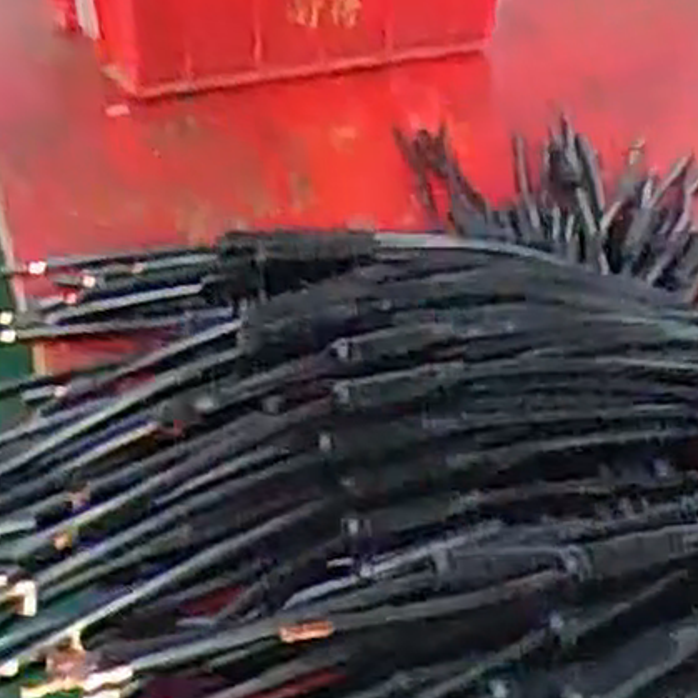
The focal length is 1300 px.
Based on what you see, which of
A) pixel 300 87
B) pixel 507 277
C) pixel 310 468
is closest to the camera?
pixel 310 468

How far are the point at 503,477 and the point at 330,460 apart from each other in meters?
0.091

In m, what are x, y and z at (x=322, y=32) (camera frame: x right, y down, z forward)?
(-0.024, -0.296, 1.221)

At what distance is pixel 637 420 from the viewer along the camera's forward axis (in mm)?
693

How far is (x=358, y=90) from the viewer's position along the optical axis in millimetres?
1237

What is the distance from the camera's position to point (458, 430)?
0.668 meters

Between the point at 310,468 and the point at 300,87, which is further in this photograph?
the point at 300,87

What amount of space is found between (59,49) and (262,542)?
0.830m

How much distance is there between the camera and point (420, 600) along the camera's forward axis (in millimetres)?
551

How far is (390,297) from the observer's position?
0.776m

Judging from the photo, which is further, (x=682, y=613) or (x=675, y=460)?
(x=675, y=460)

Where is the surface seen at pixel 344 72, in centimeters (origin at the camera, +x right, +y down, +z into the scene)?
(-0.4, -26.2, 123.6)

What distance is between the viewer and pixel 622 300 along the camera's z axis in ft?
2.576

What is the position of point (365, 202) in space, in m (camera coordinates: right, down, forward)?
(0.017, -0.144, 1.279)

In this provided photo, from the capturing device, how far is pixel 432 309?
758 mm

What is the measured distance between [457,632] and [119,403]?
0.942 ft

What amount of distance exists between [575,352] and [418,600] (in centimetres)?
21.7

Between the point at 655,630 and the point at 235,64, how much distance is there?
0.826 m

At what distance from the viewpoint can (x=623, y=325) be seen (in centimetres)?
74.8

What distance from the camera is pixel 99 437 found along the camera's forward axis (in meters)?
0.732

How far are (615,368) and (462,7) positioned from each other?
0.669 meters

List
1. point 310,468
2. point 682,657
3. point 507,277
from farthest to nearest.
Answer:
point 507,277
point 310,468
point 682,657
